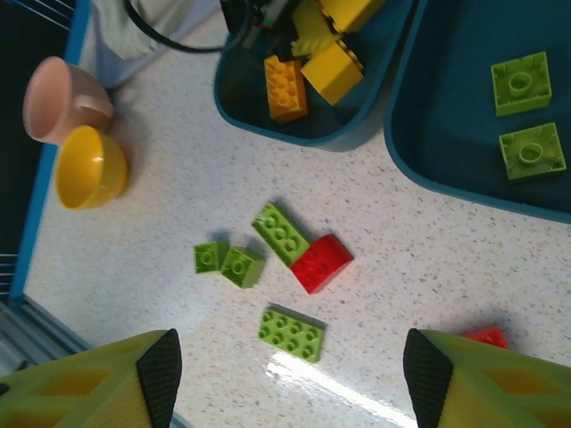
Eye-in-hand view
(1) If the red lego at (326,258) were pushed straight away from the green lego brick at (522,85), which way would it move from the camera's view, left or right?
Solution: left
(2) Tracing a straight line with your finger from the green lego brick at (522,85) toward the red lego at (326,258), do you move right or left?
Solution: left
